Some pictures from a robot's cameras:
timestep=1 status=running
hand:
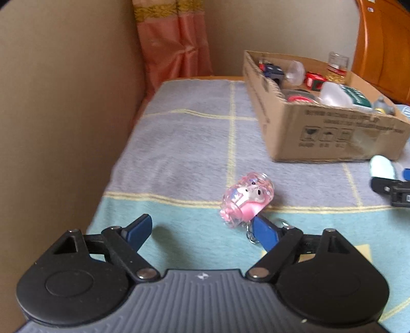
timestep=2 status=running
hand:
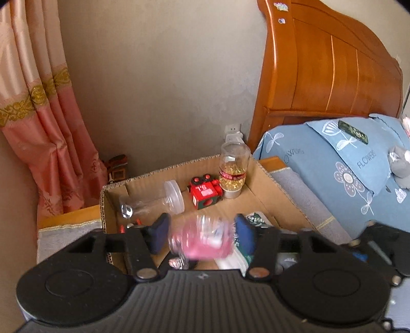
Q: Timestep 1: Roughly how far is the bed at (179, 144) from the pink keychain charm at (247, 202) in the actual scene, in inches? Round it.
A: 5 inches
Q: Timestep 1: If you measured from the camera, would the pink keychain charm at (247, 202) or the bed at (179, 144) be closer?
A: the pink keychain charm
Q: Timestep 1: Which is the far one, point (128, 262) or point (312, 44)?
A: point (312, 44)
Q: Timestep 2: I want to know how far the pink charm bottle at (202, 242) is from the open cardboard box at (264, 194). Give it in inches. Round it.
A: 8 inches
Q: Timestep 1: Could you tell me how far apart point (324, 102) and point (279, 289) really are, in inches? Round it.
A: 12 inches
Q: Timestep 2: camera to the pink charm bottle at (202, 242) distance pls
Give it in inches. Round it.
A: 5 inches
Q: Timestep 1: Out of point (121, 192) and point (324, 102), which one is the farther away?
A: point (324, 102)
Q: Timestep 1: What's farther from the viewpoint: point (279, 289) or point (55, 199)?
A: point (55, 199)
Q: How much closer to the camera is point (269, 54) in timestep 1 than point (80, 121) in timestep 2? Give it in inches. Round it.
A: 7 inches
